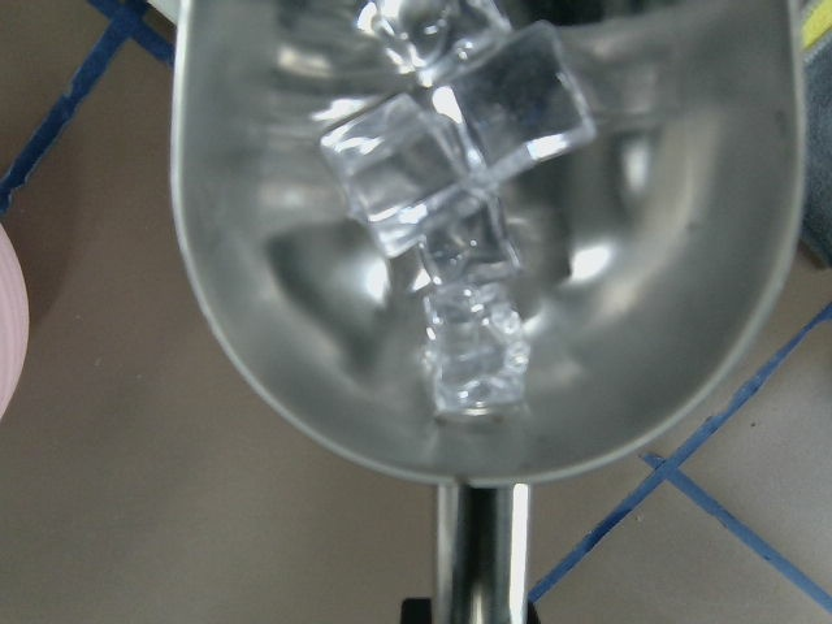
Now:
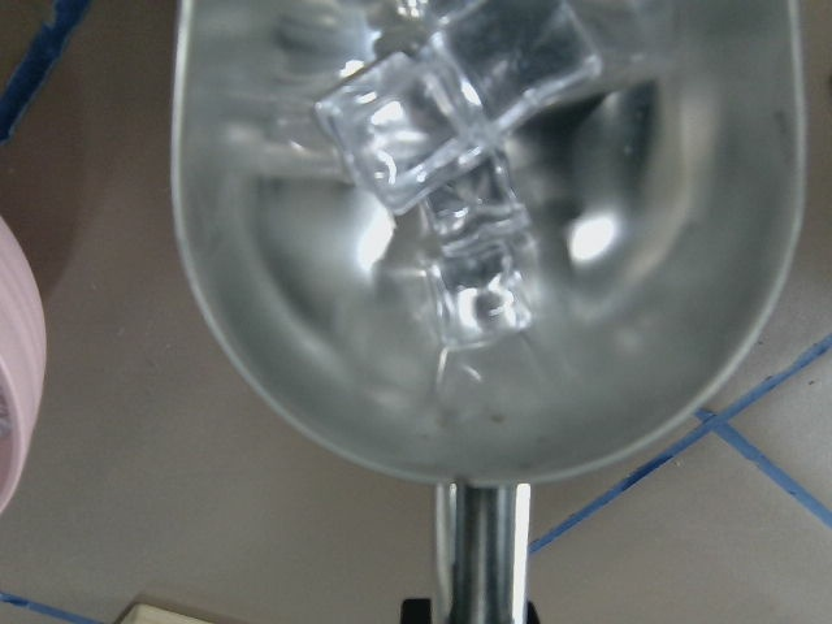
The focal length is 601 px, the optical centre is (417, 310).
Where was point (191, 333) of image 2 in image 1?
[160, 364]
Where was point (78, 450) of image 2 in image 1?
[44, 491]
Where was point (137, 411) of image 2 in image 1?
[104, 447]
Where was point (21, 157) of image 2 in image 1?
[30, 200]
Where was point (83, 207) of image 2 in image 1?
[76, 243]
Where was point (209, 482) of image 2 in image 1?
[168, 532]
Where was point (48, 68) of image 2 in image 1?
[62, 128]
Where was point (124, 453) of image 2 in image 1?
[87, 495]
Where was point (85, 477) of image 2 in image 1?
[47, 523]
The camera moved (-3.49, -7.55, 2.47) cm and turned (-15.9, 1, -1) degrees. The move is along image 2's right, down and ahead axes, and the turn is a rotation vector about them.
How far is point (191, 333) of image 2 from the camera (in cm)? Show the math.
Match in image 1: (160, 364)
Lens distortion: small
With the camera's turn undone = (160, 364) rotated by (15.9, -1, 1) degrees = (144, 191)
Parallax in y = 191 − 333 = -142 px
Pixels from centre = 191 − 310 = -119 px
Depth = (focal length × move down − pixels from centre × move ahead) ÷ parallax = (601 × (-7.55) − (-119) × 2.47) ÷ (-142) = (-4537.55 − (-293.93)) ÷ (-142) = -4243.62 ÷ (-142) = 29.9 cm
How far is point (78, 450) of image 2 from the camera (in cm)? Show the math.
Match in image 1: (44, 491)
Lens distortion: small
With the camera's turn undone = (44, 491) rotated by (15.9, -1, 1) degrees = (44, 314)
Parallax in y = 314 − 450 = -136 px
Pixels from centre = 314 − 310 = 4 px
Depth = (focal length × move down − pixels from centre × move ahead) ÷ parallax = (601 × (-7.55) − 4 × 2.47) ÷ (-136) = (-4537.55 − 9.88) ÷ (-136) = -4547.43 ÷ (-136) = 33.4 cm
